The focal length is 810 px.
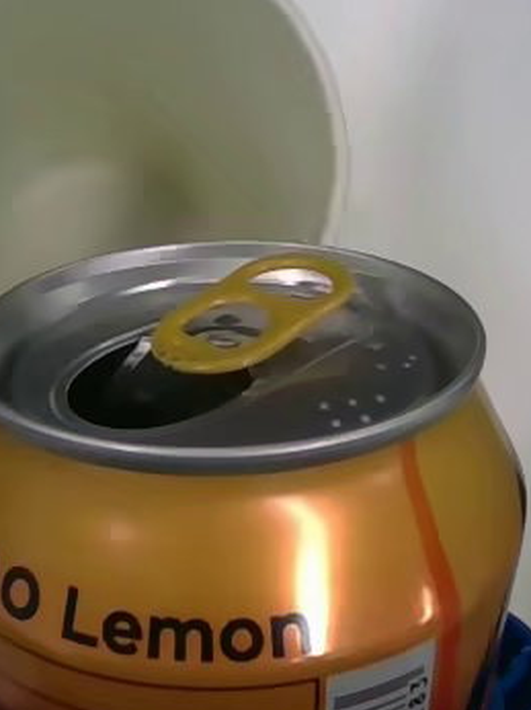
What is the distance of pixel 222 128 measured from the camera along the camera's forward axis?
40.0cm

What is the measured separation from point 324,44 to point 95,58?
0.792 feet

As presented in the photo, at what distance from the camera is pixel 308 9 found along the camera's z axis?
582 mm

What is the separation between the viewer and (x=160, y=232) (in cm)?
48.8

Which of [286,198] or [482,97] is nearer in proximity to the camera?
[286,198]

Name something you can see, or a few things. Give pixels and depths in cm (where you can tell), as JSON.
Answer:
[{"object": "green bin", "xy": [58, 128], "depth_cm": 44.4}, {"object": "can", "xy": [232, 569]}]

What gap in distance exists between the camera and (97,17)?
1.183 ft

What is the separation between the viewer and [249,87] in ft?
1.19

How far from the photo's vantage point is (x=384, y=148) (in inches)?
22.66

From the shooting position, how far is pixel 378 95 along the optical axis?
58.1 cm

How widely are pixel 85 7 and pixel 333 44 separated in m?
0.27

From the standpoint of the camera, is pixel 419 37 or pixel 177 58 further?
pixel 419 37

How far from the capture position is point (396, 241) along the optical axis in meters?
0.57

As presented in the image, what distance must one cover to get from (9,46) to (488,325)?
36.3 cm

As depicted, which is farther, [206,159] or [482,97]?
[482,97]

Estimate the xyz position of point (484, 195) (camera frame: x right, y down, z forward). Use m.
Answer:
(0.157, -0.114, 0.583)

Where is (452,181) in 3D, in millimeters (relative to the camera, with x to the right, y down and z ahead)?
(133, -124, 580)

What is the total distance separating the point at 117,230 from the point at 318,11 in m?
0.24
